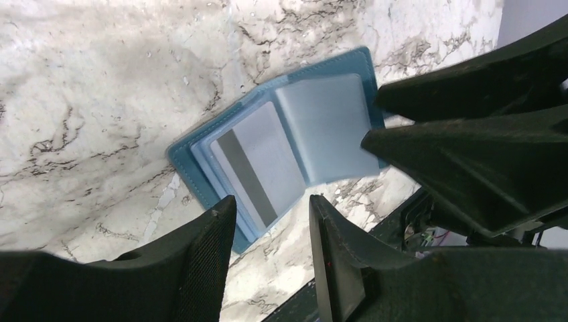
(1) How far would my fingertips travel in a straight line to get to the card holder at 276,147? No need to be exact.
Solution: 3 in
